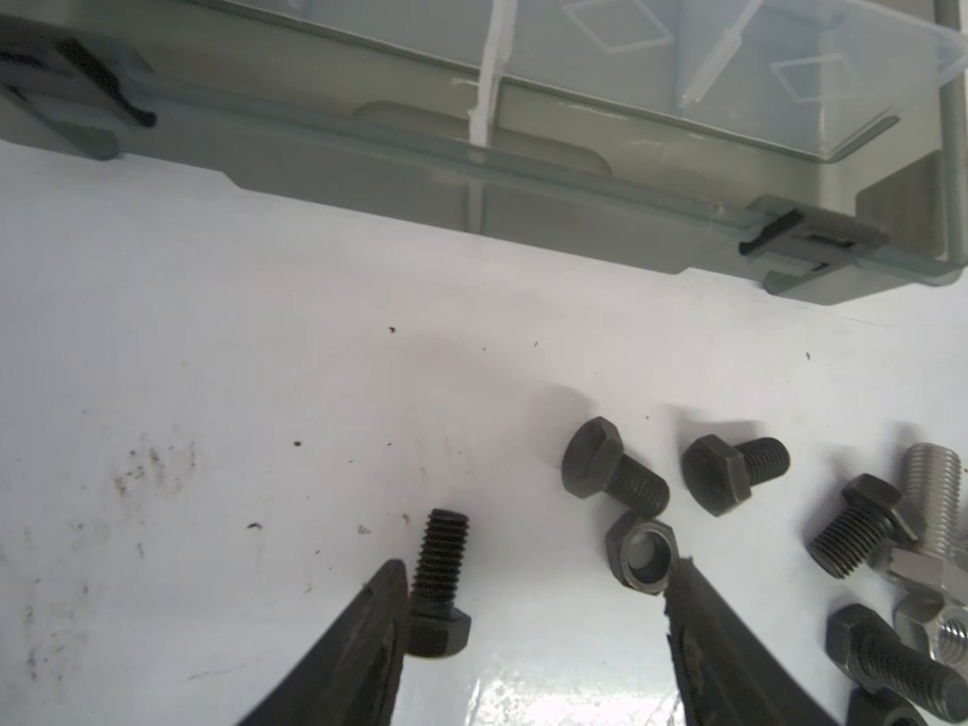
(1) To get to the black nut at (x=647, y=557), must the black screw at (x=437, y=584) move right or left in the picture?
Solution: Right.
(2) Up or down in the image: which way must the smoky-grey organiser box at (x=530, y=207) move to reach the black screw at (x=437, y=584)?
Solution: Down.
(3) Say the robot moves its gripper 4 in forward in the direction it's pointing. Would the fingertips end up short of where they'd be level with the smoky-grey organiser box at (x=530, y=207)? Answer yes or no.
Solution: No.
